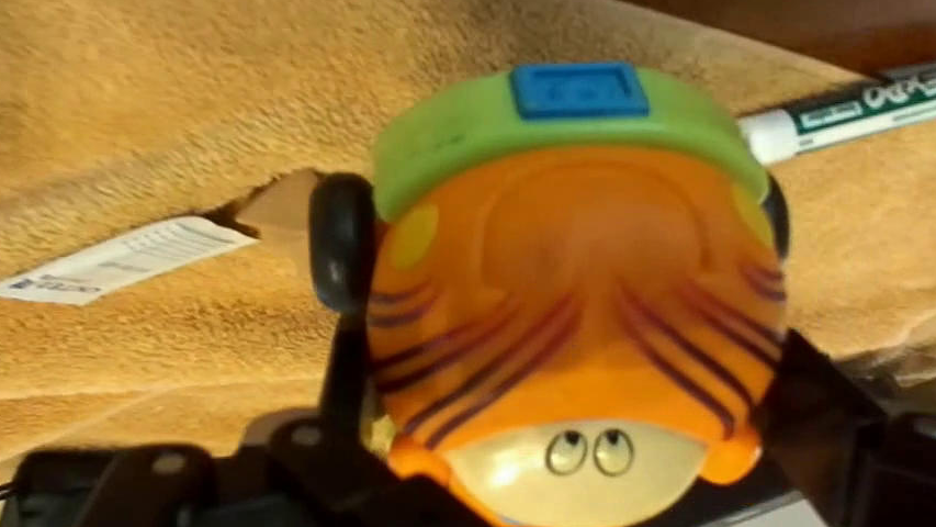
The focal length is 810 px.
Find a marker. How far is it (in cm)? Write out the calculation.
Position in the image: (895, 103)
Edges: (892, 70), (907, 125)
Size in pixels = √((907 - 892)² + (125 - 70)²) = 57 px
Real size ≈ 2.1 cm
Depth = focal length · real size / size in pixels = 810 · 2.1 / 57 = 29.8 cm
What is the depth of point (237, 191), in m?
0.254
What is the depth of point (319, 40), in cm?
22.2
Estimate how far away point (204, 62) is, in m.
0.221
